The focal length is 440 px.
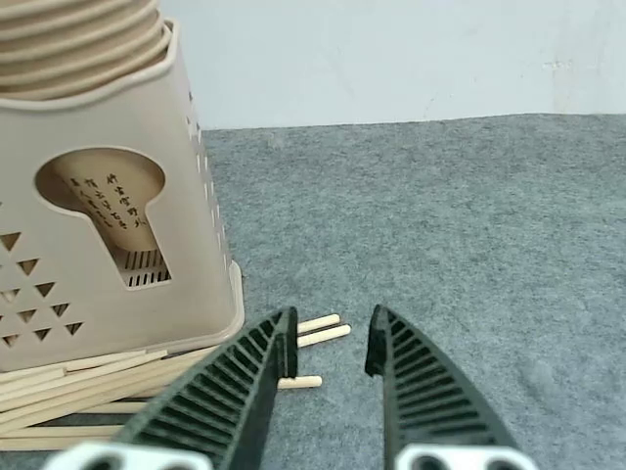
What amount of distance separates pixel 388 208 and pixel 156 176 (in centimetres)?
20.4

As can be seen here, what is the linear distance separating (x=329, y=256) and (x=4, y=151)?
197 mm

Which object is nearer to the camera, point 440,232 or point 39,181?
point 39,181

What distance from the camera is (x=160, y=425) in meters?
0.08

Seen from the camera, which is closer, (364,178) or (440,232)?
(440,232)

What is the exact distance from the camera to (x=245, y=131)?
460 millimetres

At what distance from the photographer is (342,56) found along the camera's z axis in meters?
0.42

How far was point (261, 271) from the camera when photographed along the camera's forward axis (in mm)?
302

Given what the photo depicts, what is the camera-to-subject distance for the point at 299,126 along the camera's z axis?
46.4 cm

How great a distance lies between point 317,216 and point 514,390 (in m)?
0.18

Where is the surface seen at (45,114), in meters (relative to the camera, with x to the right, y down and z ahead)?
(-0.098, -0.043, 0.155)

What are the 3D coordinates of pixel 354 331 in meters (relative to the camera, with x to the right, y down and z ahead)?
(0.018, 0.056, 0.260)

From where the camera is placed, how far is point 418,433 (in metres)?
0.08

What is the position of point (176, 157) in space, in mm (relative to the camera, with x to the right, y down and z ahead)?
(-61, -32, 183)

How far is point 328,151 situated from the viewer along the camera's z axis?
42.2cm

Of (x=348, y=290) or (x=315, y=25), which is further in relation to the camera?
(x=315, y=25)

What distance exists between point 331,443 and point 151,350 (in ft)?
0.37

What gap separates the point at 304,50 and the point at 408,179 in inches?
6.35

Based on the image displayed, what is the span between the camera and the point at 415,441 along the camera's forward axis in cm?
8.0

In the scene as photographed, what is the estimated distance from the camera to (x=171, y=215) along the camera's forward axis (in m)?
0.20

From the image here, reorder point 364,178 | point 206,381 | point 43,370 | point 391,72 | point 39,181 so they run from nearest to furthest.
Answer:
point 206,381 < point 39,181 < point 43,370 < point 364,178 < point 391,72

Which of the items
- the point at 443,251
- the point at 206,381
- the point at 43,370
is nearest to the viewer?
the point at 206,381
